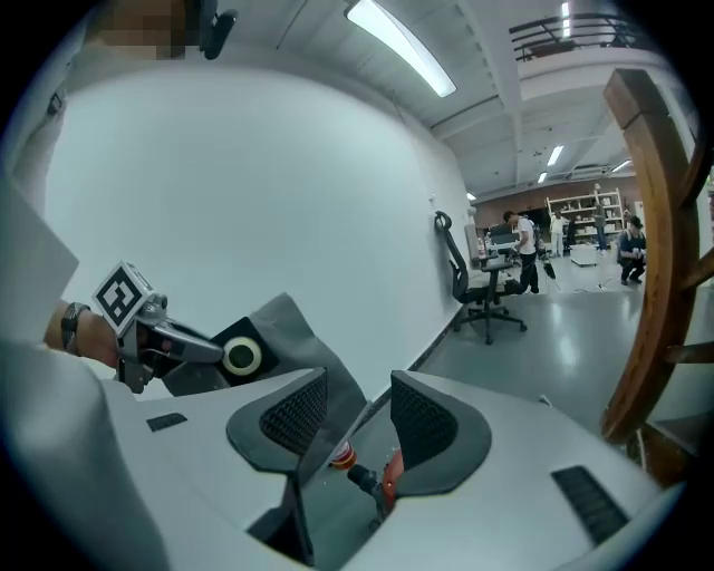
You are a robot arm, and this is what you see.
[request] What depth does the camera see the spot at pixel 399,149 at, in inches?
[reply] approx. 46.7in
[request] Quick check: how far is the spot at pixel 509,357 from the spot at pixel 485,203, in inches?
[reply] approx. 231.3in
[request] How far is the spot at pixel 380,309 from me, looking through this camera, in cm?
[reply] approx. 93.9cm
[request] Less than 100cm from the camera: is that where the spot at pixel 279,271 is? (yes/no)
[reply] yes
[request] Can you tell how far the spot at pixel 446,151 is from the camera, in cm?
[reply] approx. 214.8cm
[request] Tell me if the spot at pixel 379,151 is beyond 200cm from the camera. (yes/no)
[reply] no
